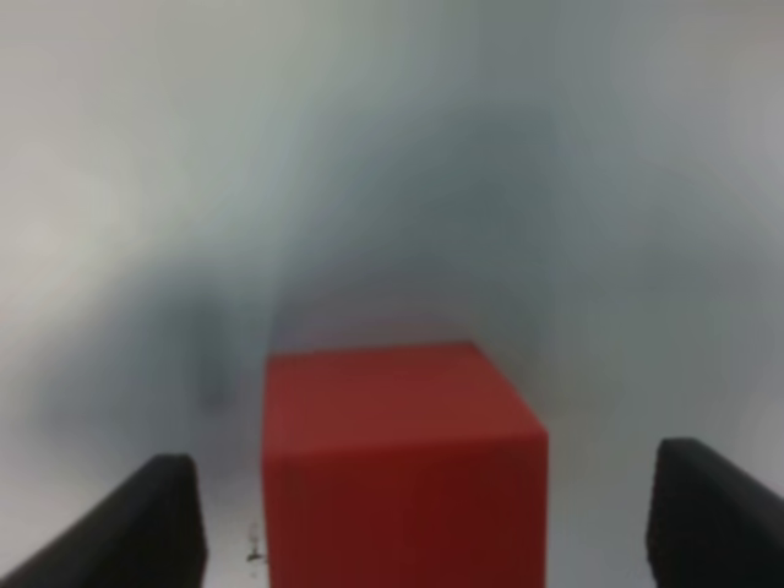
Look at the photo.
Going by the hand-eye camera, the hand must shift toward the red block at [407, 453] up.
